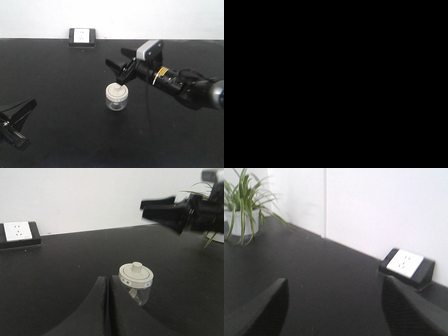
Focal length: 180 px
Figure out whether the spot at pixel (351, 206) or the wall socket at pixel (406, 264) is nearer the camera.
Measured from the camera, the closer of the wall socket at pixel (406, 264) and the spot at pixel (351, 206) is the wall socket at pixel (406, 264).
The potted plant at pixel (242, 205) is how far from the camera in cm?
The range from the camera to the potted plant at pixel (242, 205) is 86.0 centimetres.
distance camera the spot at pixel (410, 303)
Give it in cm.
The camera is separated from the spot at pixel (410, 303) by 8.6 centimetres.
